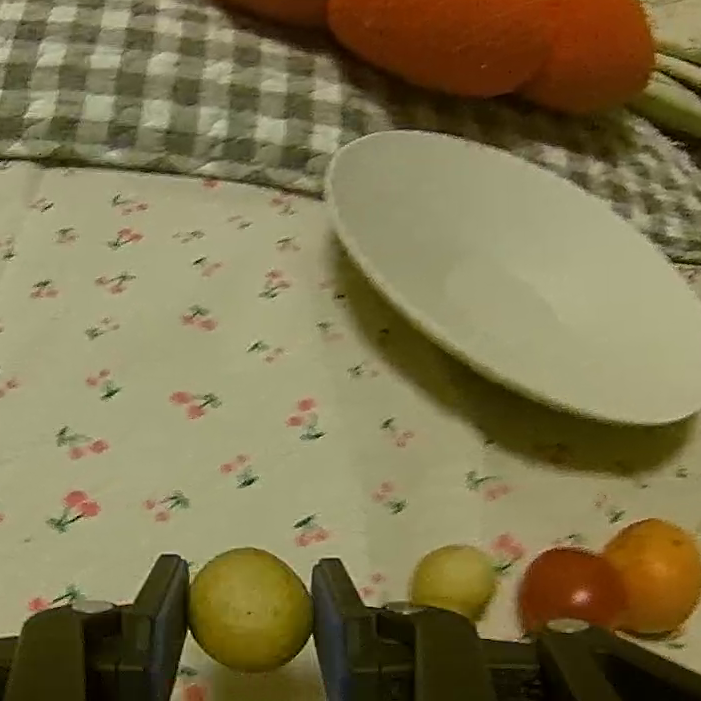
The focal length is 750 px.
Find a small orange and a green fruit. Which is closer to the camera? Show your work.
Small orange: pixel (658, 559), depth ≈ 22.2 cm
Green fruit: pixel (247, 600), depth ≈ 13.9 cm
Compare the depths: 13.9 < 22.2
Closer: green fruit
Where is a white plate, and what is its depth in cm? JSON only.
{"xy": [519, 270], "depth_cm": 37.3}
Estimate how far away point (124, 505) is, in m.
0.236
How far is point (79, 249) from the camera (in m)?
0.325
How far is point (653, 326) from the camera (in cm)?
33.8
